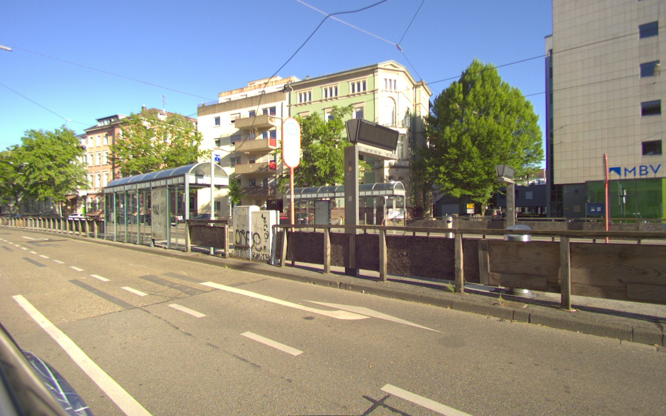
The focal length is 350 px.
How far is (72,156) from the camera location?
2127 inches

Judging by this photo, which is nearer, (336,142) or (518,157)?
(518,157)

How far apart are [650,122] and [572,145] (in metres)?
5.54

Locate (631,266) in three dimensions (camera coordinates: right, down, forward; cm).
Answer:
(368, 71, 420)

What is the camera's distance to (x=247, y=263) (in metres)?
8.90

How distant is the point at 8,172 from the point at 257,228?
212 feet

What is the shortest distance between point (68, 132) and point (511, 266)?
70385mm

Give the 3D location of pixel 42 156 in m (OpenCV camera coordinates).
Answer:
(-42.32, -7.29, 51.28)

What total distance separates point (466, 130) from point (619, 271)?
2703 cm

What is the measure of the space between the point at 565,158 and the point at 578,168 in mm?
1416

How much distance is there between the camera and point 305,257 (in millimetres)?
7879

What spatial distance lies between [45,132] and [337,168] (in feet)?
171

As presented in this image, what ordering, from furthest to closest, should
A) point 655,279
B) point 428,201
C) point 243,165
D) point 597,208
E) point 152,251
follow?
point 243,165 → point 428,201 → point 597,208 → point 152,251 → point 655,279

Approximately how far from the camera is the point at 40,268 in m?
9.44

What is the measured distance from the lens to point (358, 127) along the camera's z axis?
7.11 m

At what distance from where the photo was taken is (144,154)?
44.4 m

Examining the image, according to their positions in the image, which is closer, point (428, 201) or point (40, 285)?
point (40, 285)

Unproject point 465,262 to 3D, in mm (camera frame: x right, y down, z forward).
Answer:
(2181, 865, 5471)

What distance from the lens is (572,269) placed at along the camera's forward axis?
14.8 ft

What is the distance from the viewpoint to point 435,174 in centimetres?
3006

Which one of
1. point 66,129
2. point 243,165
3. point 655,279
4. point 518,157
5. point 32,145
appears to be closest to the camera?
point 655,279

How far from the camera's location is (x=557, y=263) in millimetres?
4688

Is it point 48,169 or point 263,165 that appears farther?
point 48,169
